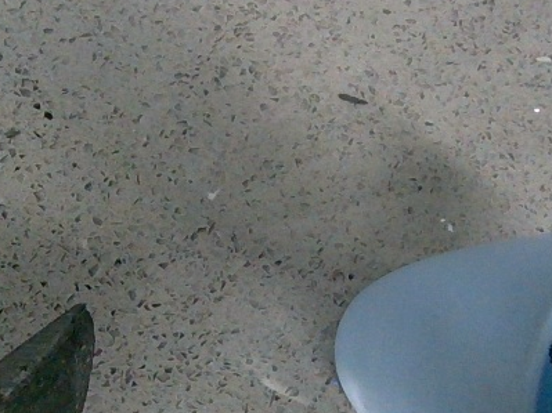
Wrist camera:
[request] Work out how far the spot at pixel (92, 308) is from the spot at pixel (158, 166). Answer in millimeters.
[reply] Looks like 48 millimeters.
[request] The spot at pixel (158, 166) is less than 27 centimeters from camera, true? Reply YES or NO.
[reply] YES.
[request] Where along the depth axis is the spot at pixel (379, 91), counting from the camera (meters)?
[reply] Around 0.206 meters.
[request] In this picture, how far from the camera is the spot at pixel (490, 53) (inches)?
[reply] Somewhere near 8.9 inches.
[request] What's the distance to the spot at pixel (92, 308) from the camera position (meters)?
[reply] Close to 0.163 meters.
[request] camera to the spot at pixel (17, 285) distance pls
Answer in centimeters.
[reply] About 15.8 centimeters.
